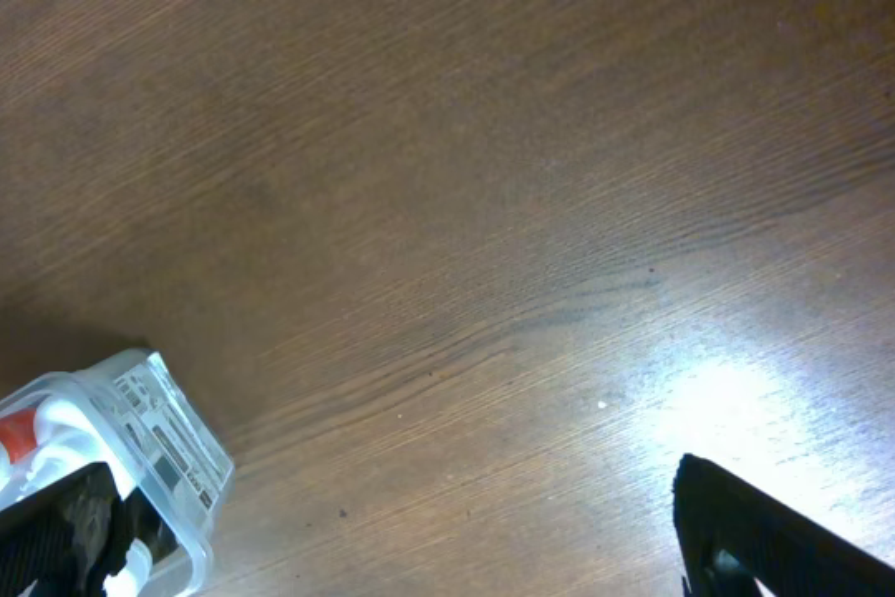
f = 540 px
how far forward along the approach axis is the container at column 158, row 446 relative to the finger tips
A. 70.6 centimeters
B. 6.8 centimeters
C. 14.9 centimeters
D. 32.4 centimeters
C
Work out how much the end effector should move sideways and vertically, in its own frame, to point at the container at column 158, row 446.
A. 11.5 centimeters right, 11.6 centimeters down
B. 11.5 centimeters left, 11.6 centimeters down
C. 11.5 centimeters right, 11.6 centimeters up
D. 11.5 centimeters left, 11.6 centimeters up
B
